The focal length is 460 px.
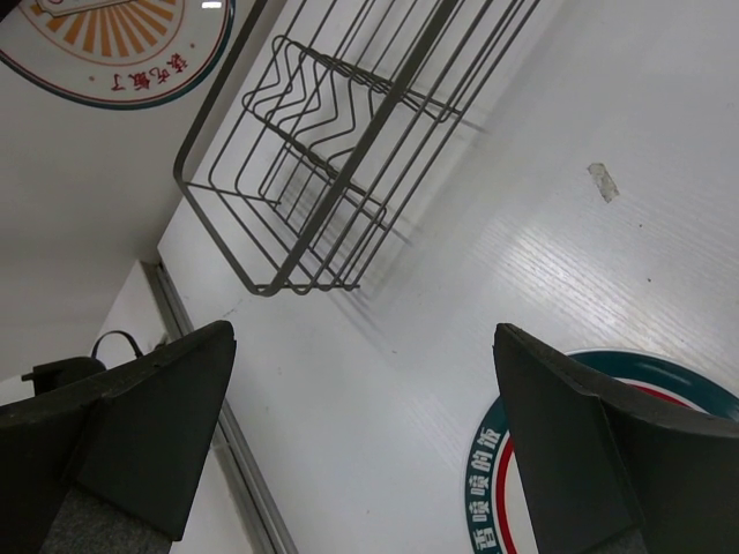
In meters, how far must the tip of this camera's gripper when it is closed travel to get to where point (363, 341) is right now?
0.251

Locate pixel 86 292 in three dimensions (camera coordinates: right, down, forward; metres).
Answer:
(-0.474, 0.030, 0.725)

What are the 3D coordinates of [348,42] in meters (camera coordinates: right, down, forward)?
(-0.036, -0.265, 0.514)

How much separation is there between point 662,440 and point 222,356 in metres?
0.117

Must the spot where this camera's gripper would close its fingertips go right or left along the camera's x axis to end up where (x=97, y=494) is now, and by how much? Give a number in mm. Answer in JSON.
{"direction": "left", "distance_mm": 44}

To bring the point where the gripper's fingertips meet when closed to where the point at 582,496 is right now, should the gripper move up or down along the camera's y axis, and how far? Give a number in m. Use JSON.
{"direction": "down", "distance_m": 0.023}

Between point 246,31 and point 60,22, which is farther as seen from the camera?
point 246,31

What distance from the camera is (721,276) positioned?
0.794ft

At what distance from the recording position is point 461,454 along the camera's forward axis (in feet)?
1.029

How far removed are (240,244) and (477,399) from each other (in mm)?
367

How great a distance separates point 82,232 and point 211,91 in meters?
0.370

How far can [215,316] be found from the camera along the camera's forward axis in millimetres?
562

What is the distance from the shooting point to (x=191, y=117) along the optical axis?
2.185 feet

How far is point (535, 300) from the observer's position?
0.306m

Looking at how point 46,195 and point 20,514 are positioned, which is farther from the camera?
point 46,195

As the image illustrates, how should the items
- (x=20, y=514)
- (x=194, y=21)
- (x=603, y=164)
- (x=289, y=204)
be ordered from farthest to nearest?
(x=289, y=204) → (x=194, y=21) → (x=603, y=164) → (x=20, y=514)

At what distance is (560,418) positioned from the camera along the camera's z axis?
0.095m

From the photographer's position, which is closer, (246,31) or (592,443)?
(592,443)

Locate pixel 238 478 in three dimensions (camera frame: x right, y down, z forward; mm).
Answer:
(-145, 211, 463)

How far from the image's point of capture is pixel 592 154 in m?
0.303

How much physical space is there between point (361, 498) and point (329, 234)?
0.241 m

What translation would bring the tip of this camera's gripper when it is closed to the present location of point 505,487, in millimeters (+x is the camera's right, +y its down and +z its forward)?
(84, 115, 132)

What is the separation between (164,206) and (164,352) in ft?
2.244

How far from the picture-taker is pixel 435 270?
36.5cm

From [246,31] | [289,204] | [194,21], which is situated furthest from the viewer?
[289,204]

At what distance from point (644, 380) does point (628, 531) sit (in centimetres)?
20.4

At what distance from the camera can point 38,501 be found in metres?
0.066
